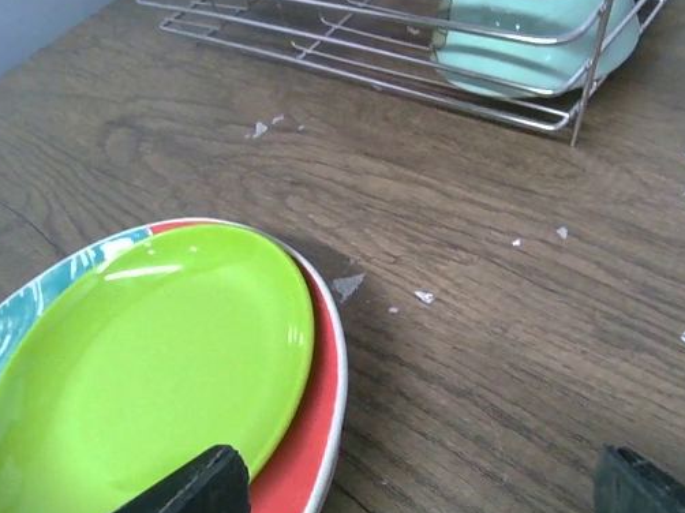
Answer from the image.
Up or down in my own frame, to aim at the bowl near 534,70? Up
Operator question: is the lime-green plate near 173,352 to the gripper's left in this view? Yes
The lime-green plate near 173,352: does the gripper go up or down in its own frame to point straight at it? Down
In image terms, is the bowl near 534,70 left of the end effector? No
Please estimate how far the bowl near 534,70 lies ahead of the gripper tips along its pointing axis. 22.2 centimeters
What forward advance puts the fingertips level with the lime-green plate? 13.2 centimeters
